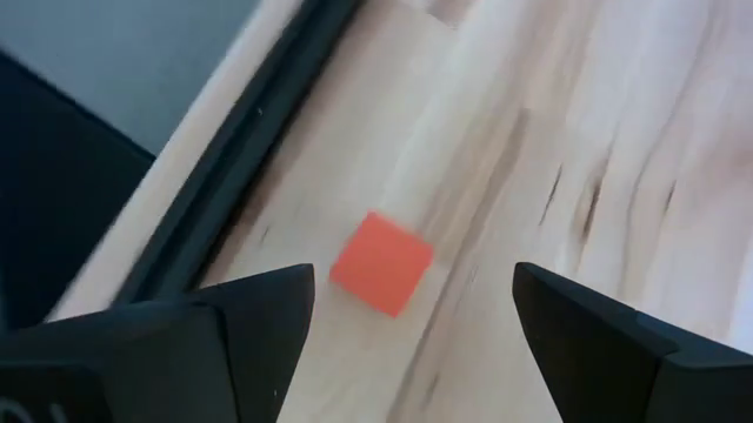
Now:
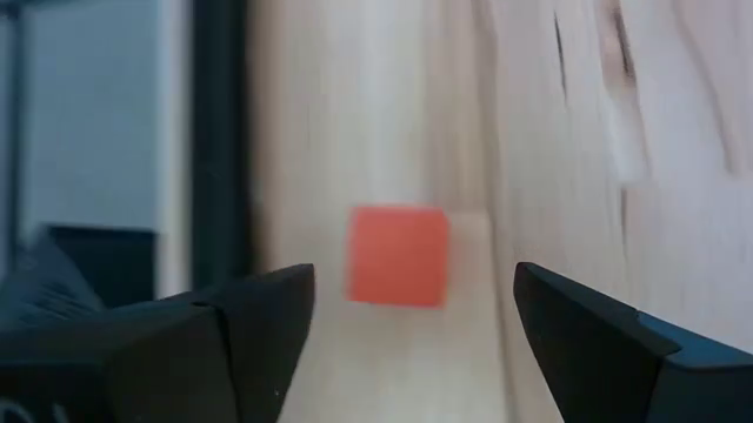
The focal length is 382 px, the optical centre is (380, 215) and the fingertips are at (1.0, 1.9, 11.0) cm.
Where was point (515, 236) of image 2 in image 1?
[460, 296]
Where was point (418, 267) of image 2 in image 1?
[398, 279]
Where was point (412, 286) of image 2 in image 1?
[386, 291]
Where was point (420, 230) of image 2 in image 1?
[415, 255]
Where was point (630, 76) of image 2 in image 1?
[585, 233]
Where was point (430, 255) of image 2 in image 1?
[408, 274]
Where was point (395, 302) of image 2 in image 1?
[367, 297]
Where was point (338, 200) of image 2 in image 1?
[347, 196]
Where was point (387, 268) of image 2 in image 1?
[375, 269]
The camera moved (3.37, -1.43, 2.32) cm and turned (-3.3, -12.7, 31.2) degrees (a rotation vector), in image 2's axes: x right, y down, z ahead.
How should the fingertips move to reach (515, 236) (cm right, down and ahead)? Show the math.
Match in image 1: (460, 296)
Lens distortion: small
Without the rotation = (460, 296) rotated by (3.3, 12.7, -31.2) degrees = (577, 199)
Parallax in x = 577 − 515 = 62 px
Pixels from centre = 577 − 380 = 197 px
Depth = (focal length × move right − pixels from centre × move ahead) ÷ parallax = (382 × 3.37 − 197 × 2.32) ÷ 62 = (1287.34 − 457.04) ÷ 62 = 830.3 ÷ 62 = 13.4 cm
Right of the camera = (x − centre x) × depth ÷ focal length = (515 − 380) × 13.4 ÷ 382 = 4.7 cm
Down from the camera = (y − centre y) × depth ÷ focal length = (236 − 215) × 13.4 ÷ 382 = 0.7 cm
From the fingertips = (right, down, depth) − fingertips = (4.7, 0.7, 13.4) − (1.0, 1.9, 11.0) = (3.7, -1.2, 2.4) cm
Between the fingers? no
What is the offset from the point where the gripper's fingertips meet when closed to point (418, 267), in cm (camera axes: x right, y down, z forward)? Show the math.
Match in image 1: (398, 279)
Lens distortion: small
Without the rotation = (398, 279) rotated by (3.3, 12.7, -31.2) degrees = (507, 218)
Parallax in x = 507 − 418 = 89 px
Pixels from centre = 507 − 380 = 127 px
Depth = (focal length × move right − pixels from centre × move ahead) ÷ parallax = (382 × 3.37 − 127 × 2.32) ÷ 89 = (1287.34 − 294.64) ÷ 89 = 992.7 ÷ 89 = 11.2 cm
Right of the camera = (x − centre x) × depth ÷ focal length = (418 − 380) × 11.2 ÷ 382 = 1.1 cm
Down from the camera = (y − centre y) × depth ÷ focal length = (267 − 215) × 11.2 ÷ 382 = 1.5 cm
From the fingertips = (right, down, depth) − fingertips = (1.1, 1.5, 11.2) − (1.0, 1.9, 11.0) = (0.1, -0.4, 0.2) cm
Between the fingers? yes
